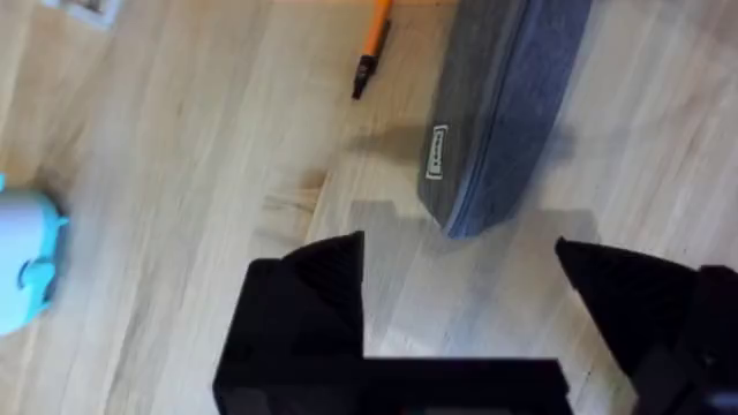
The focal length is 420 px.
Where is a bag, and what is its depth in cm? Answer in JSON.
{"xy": [507, 104], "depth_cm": 23.4}
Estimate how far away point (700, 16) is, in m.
0.293
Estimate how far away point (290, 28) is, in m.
0.342
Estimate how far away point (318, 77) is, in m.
0.341
